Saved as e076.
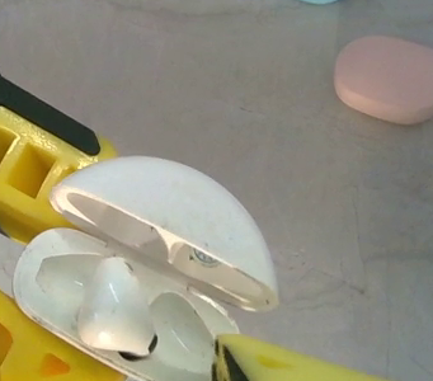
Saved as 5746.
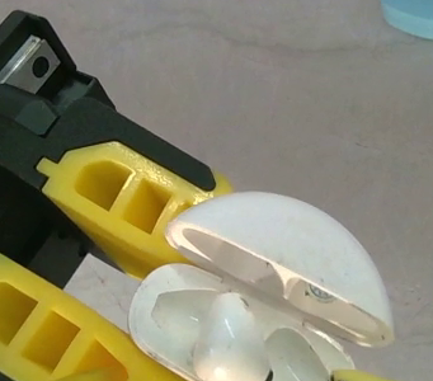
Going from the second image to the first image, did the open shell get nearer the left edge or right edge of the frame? left edge
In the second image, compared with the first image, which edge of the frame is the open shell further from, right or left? left
